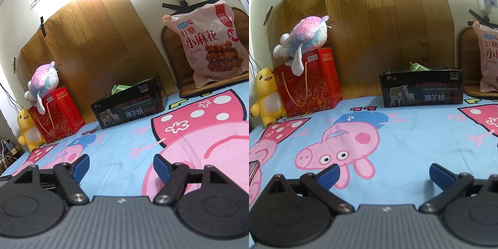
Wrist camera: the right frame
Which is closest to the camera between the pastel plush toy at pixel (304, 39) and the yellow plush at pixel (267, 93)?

pastel plush toy

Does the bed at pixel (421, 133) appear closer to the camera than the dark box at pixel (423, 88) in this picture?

yep

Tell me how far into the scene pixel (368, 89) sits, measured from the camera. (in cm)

51.1

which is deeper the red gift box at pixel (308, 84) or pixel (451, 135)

red gift box at pixel (308, 84)

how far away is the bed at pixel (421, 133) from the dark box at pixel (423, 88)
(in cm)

14.0

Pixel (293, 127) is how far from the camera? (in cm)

37.4

